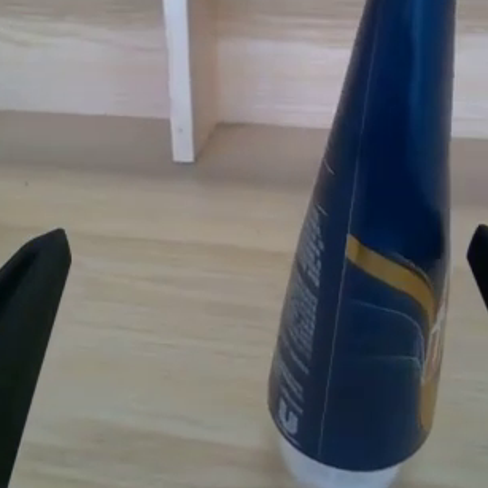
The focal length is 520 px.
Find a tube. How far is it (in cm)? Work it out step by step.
Location: (374, 282)
Endpoints: (303, 227), (448, 245)
Size in pixels = sqrt((448 - 303)^2 + (245 - 227)^2) = 146 px
True size ≈ 3.4 cm
Depth = focal length * true size / size in pixels = 520 * 3.4 / 146 = 12.1 cm
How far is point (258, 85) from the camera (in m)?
0.49
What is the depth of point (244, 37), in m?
0.47
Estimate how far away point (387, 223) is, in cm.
10.7
